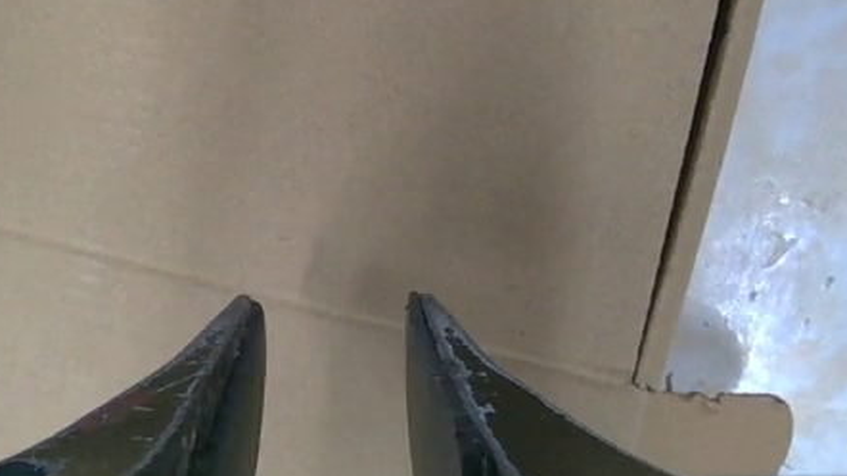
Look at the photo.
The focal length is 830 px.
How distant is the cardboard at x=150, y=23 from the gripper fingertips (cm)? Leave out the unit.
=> 7.4
